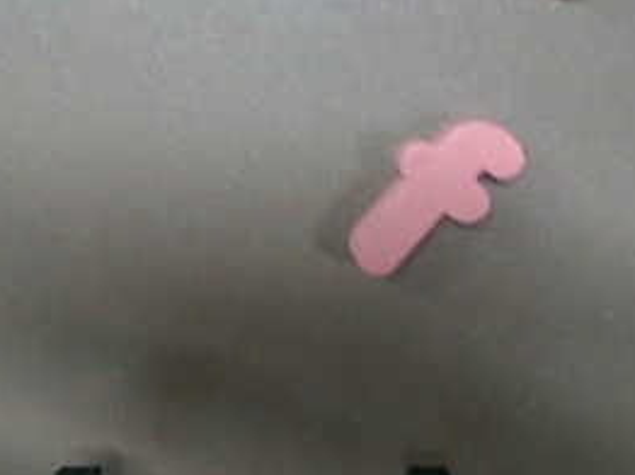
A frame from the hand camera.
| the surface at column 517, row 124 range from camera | 16.2 cm |
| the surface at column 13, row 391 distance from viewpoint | 16.8 cm |
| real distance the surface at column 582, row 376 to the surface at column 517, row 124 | 4.7 cm |
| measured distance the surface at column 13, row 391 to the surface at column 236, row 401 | 3.9 cm |
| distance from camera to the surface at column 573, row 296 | 16.8 cm |
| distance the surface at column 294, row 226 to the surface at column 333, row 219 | 0.7 cm |
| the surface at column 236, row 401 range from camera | 17.0 cm |
